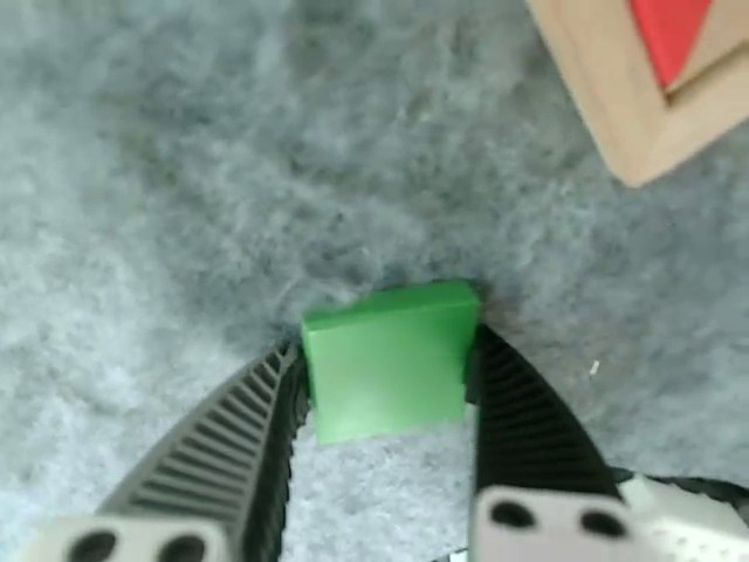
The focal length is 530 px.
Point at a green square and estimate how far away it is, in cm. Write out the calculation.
Position in the image: (390, 361)
Edge pixels: (309, 374), (472, 348)
Apparent span = √((472 - 309)² + (374 - 348)²) = 165 px
Physical span ≈ 3.6 cm
Distance from the camera = focal length × physical span / apparent span = 530 × 3.6 / 165 = 11.6 cm
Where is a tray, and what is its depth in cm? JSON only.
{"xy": [607, 94], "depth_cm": 8.4}
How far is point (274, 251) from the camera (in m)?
0.102
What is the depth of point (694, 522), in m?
0.158
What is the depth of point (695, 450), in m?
0.157
